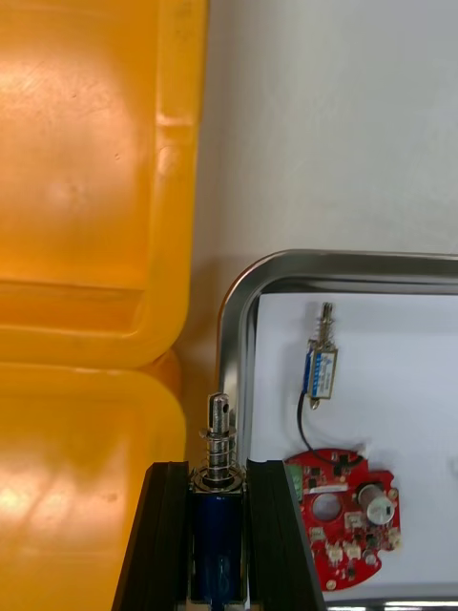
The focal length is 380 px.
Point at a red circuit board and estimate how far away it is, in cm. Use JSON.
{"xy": [343, 546], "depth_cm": 23.0}
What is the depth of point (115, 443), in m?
0.224
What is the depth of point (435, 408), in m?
0.228
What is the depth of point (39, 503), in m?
0.230
